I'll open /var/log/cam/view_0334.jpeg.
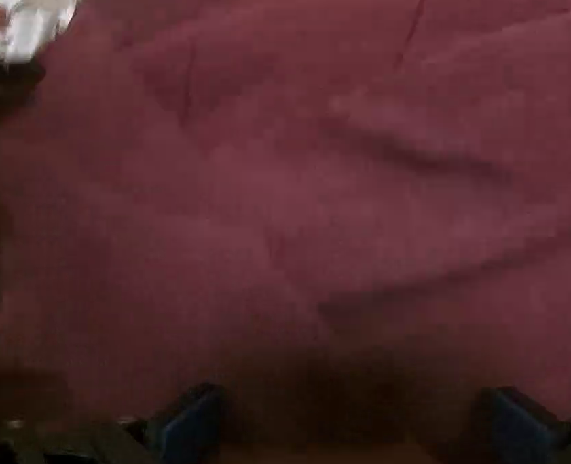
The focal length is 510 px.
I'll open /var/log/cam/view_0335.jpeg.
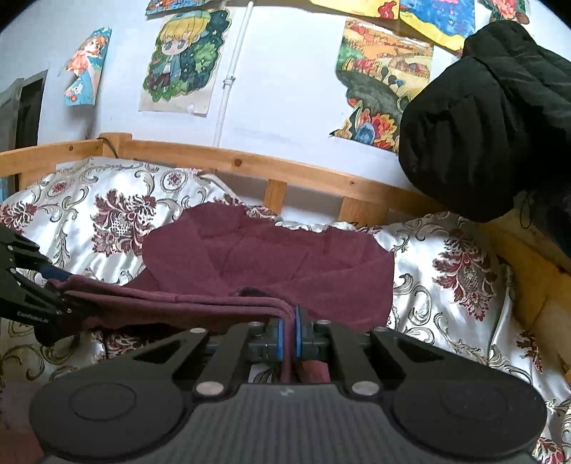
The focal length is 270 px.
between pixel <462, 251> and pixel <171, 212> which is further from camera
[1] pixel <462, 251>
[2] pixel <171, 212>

2

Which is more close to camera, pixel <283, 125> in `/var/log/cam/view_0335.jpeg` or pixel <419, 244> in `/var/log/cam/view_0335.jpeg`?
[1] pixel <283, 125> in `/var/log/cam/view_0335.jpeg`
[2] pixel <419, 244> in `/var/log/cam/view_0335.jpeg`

2

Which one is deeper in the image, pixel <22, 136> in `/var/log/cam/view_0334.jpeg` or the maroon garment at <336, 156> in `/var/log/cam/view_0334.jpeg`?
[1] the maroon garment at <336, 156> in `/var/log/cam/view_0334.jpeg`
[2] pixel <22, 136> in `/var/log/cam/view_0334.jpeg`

2

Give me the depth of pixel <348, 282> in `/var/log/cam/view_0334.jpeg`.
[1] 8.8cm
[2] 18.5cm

2

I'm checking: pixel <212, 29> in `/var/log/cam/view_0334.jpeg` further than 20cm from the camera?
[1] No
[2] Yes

2

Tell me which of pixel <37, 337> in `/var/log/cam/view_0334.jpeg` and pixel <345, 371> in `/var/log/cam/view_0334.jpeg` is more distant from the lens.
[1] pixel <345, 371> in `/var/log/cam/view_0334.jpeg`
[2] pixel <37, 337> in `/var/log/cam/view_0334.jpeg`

2

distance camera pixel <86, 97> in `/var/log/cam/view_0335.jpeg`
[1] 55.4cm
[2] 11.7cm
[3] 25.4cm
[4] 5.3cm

1

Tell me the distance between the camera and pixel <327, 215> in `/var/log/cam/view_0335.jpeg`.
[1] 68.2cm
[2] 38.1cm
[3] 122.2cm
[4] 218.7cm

1

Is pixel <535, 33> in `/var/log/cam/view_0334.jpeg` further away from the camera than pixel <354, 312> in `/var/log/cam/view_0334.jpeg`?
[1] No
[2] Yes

2

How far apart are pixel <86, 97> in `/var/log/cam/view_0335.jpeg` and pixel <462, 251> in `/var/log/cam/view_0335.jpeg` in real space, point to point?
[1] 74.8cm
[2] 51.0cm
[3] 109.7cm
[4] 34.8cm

3

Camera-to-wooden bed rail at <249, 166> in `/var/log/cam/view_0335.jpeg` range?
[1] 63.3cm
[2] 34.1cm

1

